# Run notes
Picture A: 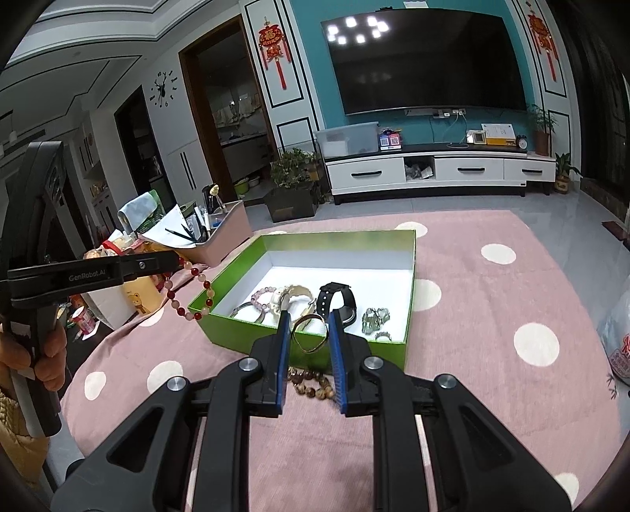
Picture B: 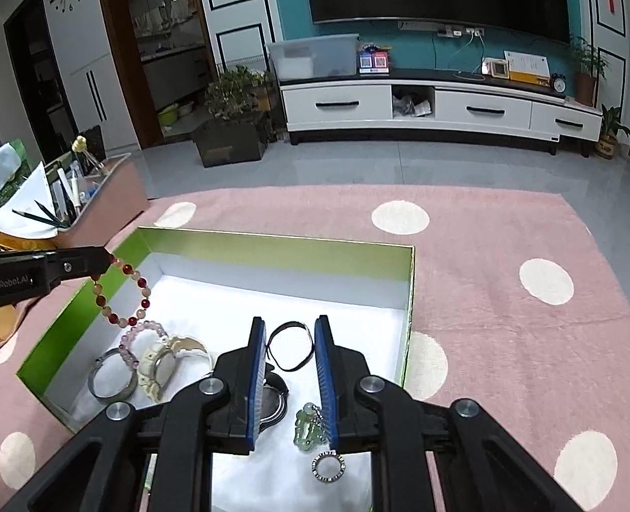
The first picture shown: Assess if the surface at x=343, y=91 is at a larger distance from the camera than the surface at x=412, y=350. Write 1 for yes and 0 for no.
1
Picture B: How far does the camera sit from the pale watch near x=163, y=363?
0.7 ft.
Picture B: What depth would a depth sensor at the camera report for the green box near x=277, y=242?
0.8 ft.
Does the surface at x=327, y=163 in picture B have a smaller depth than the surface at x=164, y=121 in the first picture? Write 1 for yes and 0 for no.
1
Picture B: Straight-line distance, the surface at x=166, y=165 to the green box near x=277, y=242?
6.7 ft.
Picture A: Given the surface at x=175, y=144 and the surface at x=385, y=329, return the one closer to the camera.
The surface at x=385, y=329.
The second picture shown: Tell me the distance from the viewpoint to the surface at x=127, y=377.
0.8 ft.
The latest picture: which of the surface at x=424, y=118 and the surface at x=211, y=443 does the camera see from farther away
The surface at x=424, y=118.
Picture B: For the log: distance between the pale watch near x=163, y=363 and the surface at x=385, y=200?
1.1 ft.
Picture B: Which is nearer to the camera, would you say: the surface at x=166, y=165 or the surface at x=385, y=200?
The surface at x=385, y=200.
